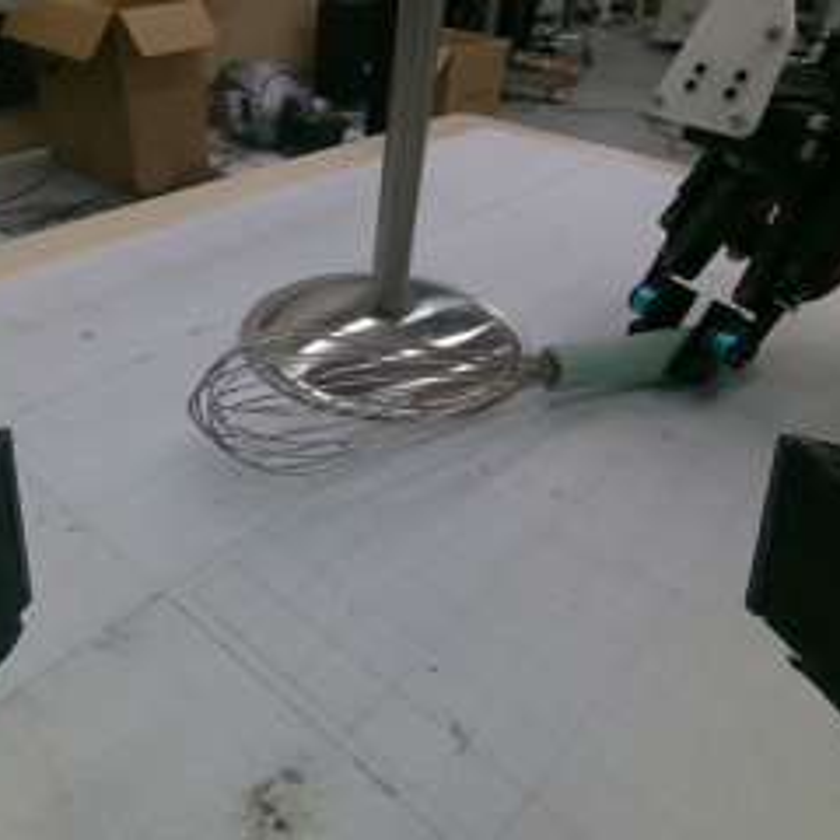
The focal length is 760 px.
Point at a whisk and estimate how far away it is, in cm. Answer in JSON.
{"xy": [313, 397], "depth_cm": 34.9}
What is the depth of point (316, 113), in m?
2.48
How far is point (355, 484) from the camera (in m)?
0.30
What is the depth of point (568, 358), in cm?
35.2
